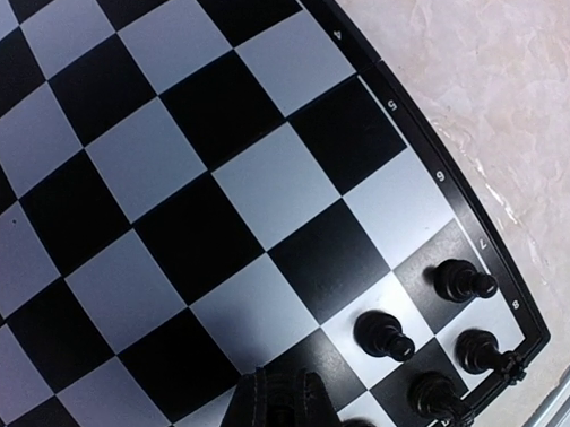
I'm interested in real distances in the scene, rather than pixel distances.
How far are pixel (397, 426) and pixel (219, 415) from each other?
around 6.7 centimetres
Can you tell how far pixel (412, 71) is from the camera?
around 15.8 centimetres
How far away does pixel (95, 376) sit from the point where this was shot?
around 12.1 centimetres
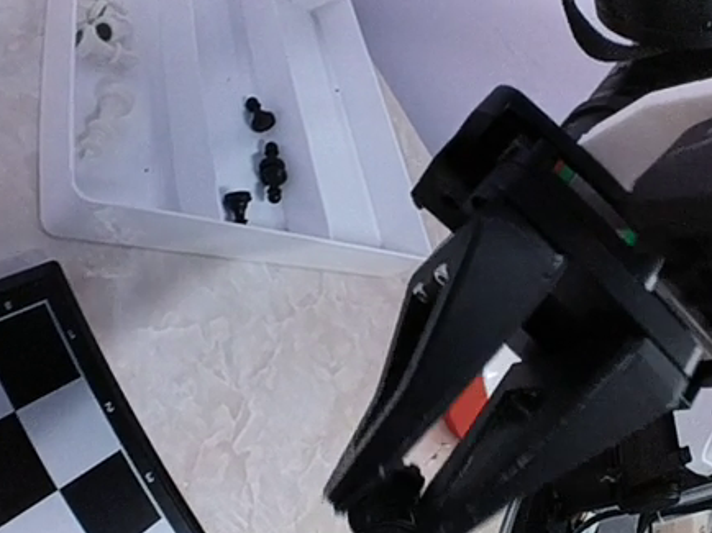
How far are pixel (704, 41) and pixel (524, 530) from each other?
around 40.2 centimetres
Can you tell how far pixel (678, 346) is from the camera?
around 11.9 centimetres
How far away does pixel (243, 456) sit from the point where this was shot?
around 26.5 centimetres
